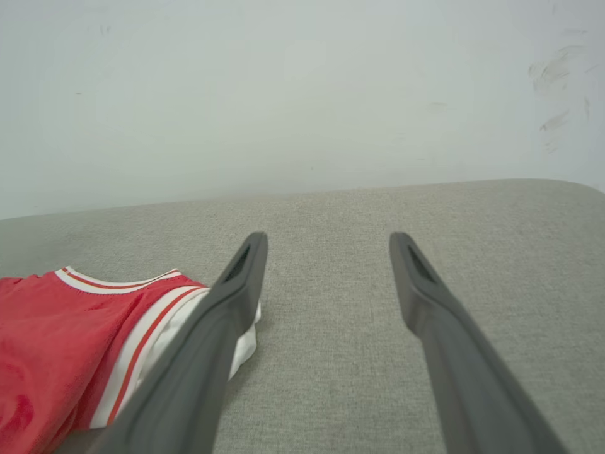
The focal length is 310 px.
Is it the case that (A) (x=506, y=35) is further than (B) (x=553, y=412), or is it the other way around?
(A) (x=506, y=35)

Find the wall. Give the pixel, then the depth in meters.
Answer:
[300, 94], 0.533 meters

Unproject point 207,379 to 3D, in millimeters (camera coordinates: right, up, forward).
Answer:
(-20, -32, 65)

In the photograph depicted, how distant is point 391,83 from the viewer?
1.653ft

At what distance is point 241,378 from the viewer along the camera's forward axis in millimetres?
214

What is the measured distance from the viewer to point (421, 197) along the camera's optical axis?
0.390 metres

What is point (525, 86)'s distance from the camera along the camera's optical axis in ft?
1.557

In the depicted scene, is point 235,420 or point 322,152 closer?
point 235,420

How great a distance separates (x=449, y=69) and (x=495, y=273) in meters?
0.380

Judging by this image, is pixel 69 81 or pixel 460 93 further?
pixel 69 81

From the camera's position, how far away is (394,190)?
41.8 cm

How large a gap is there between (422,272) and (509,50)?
554 mm

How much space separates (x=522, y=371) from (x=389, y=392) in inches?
3.49

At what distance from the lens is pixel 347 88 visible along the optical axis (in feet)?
1.698

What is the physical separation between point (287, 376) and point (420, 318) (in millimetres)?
158

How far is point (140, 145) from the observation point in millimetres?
628

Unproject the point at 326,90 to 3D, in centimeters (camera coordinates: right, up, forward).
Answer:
(4.1, 23.6, 52.3)

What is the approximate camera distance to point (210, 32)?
500 mm
